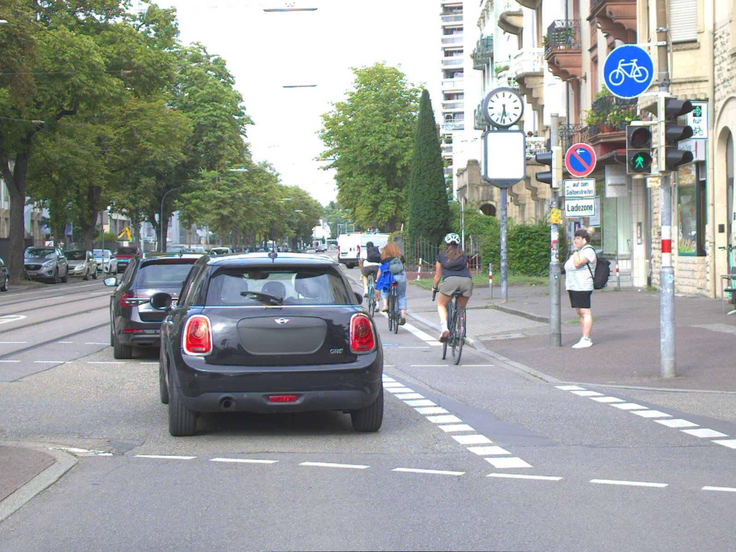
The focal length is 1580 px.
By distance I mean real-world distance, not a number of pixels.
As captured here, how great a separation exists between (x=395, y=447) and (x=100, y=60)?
50193 millimetres

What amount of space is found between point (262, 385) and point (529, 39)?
6606cm

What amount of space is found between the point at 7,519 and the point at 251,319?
344 centimetres

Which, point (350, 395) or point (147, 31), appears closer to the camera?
point (350, 395)

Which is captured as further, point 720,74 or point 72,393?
point 720,74

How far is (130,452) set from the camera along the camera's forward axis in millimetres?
11672

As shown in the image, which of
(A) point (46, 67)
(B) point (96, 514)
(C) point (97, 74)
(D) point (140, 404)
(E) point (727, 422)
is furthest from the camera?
(C) point (97, 74)

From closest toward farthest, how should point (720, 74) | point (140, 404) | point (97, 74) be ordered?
1. point (140, 404)
2. point (720, 74)
3. point (97, 74)

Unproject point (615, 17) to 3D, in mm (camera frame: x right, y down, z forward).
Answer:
(6958, -7202, 44150)

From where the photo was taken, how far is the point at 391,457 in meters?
11.5

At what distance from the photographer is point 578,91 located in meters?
57.4

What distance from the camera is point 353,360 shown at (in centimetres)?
1189

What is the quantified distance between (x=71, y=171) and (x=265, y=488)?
6673 centimetres

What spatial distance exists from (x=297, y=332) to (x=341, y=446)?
0.92 m

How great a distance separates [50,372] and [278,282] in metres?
5.23

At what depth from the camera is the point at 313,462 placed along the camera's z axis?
11010 millimetres

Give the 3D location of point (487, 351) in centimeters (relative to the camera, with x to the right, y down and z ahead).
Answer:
(179, 112, 2351)

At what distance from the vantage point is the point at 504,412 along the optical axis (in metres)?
14.1

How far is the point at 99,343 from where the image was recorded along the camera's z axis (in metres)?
24.4

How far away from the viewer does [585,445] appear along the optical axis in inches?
470

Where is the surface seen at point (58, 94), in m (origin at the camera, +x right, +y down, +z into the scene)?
(-11.68, -6.82, 59.59)

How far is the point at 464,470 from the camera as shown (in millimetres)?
10612

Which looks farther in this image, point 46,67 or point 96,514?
point 46,67
